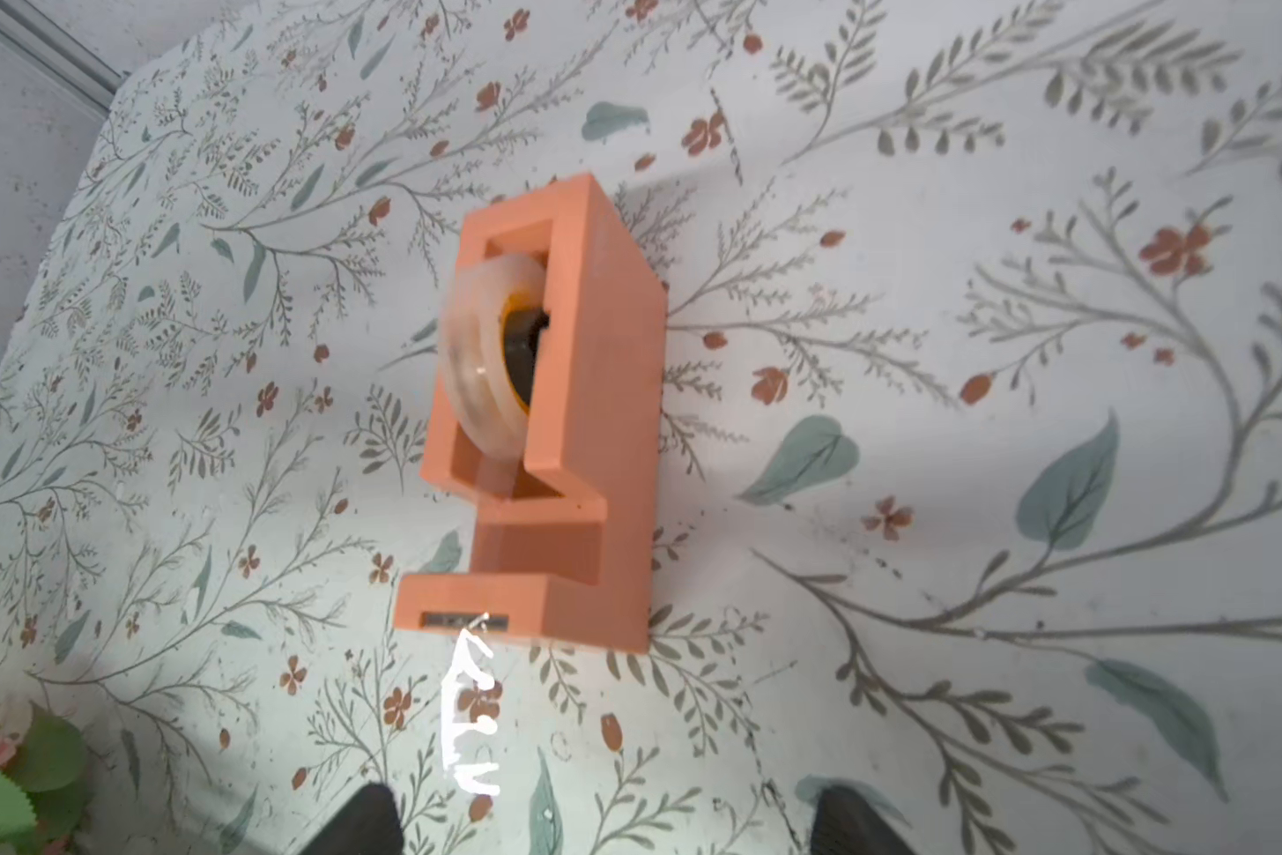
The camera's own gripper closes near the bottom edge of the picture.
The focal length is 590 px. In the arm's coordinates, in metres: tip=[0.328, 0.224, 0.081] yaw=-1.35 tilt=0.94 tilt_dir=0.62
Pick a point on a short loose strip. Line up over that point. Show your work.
Short loose strip: at (453, 717)
Spot straight below the gripper: (737, 793)
Error right in the picture ≈ -0.094 m
Error up in the picture ≈ 0.018 m
Picture right, in the arm's axes = (cos(yaw), sin(yaw)) = (cos(-1.35), sin(-1.35)) = (0.219, -0.976)
Picture up, in the arm's axes = (-sin(yaw), cos(yaw)) = (0.976, 0.219)
Move = error right × picture right + error up × picture up = -0.094 × (0.219, -0.976) + 0.018 × (0.976, 0.219) = (-0.003, 0.096) m
New position = tip + move = (0.328, 0.224) + (-0.003, 0.096) = (0.325, 0.320) m
Length of the move = √((-0.003)² + 0.096²) = 0.096 m
Lined up already (within 0.02 m)? 0.096 ≥ 0.02, so no
